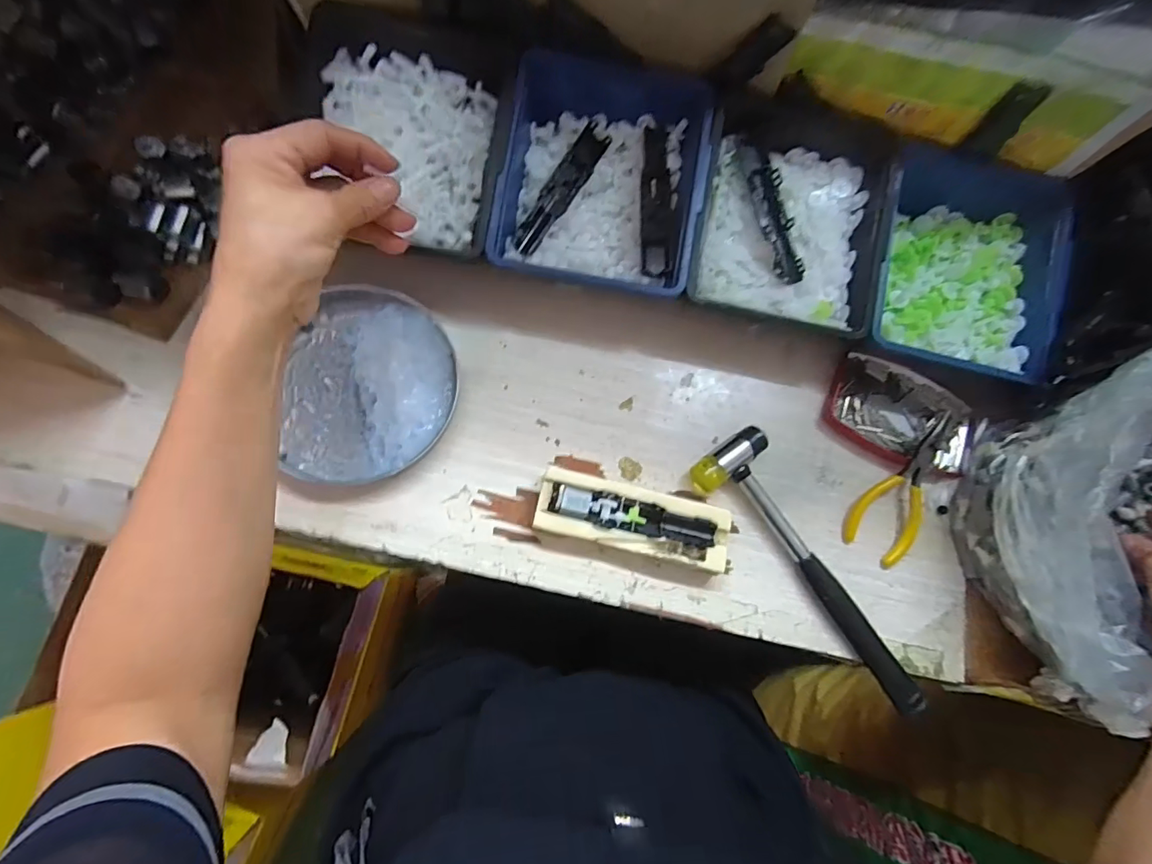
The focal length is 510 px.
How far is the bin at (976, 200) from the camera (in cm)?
40.8
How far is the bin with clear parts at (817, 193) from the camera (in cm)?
40.0
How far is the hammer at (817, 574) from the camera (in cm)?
37.1
